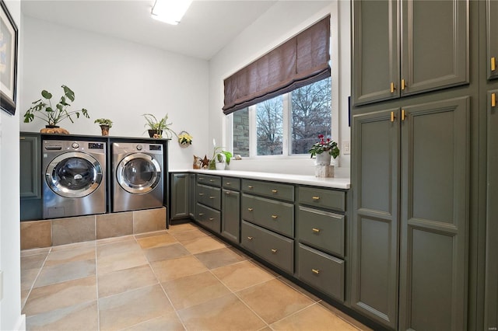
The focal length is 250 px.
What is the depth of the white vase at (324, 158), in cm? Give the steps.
Endpoints: (315, 157), (332, 157)
True size: about 14.5 cm
Size in the image = 332 - 315 = 17 px
Depth = focal length * true size / size in the image = 250 * 14.5 / 17 = 213.2 cm
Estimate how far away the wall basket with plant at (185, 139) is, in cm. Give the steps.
Endpoints: (184, 131), (184, 147)
True size: about 29.5 cm
Size in the image = 147 - 131 = 16 px
Depth = focal length * true size / size in the image = 250 * 29.5 / 16 = 460.9 cm
